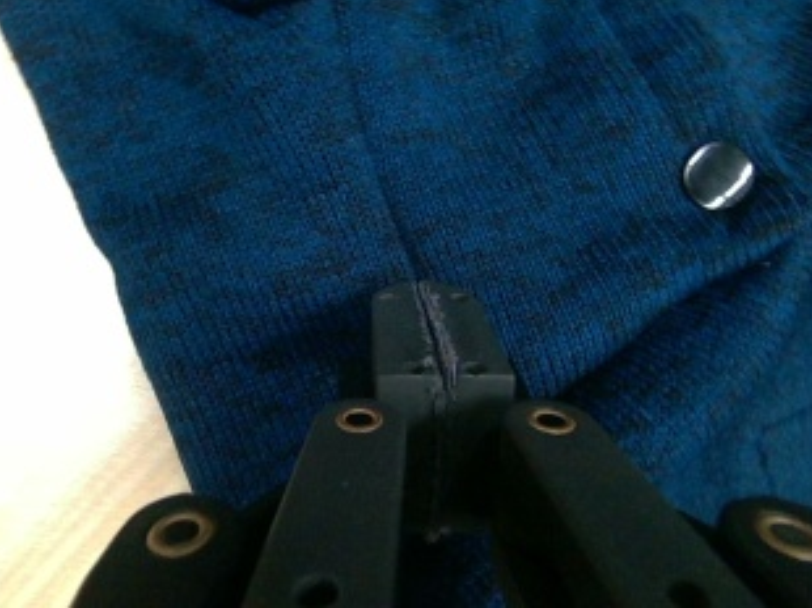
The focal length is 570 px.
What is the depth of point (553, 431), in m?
0.07
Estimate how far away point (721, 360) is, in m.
0.11
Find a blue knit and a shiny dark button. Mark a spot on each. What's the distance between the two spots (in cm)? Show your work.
Blue knit: at (548, 137), depth ≈ 12.4 cm
Shiny dark button: at (719, 176), depth ≈ 12.7 cm
Difference across the image ≈ 4.0 cm
Depth difference = 12.7 - 12.4 = 0.3 cm
Distance = sqrt(difference across the image^2 + depth difference^2) = sqrt(4.0^2 + 0.3^2) = 4.0 cm
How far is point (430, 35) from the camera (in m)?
0.13
